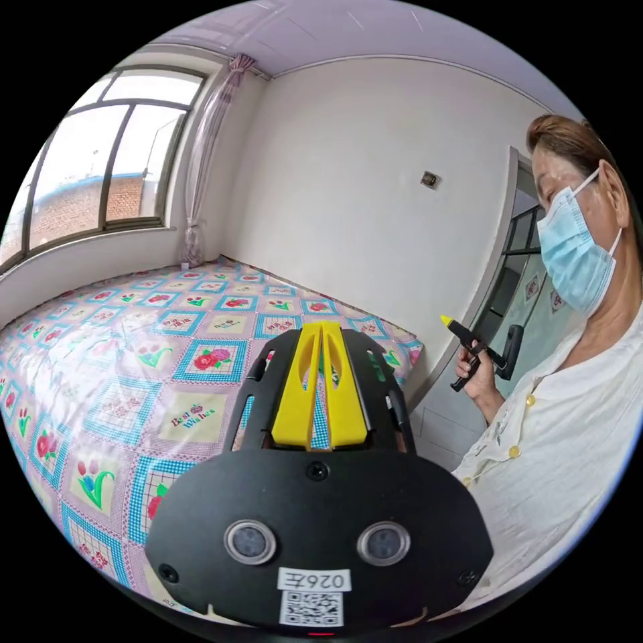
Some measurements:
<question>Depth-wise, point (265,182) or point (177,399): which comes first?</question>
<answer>Point (177,399) is closer to the camera.</answer>
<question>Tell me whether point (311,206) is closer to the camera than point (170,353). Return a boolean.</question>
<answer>false</answer>
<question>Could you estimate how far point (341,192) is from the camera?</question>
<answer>Around 44.9 inches.</answer>
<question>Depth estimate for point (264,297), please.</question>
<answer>It's 49.5 inches away.</answer>
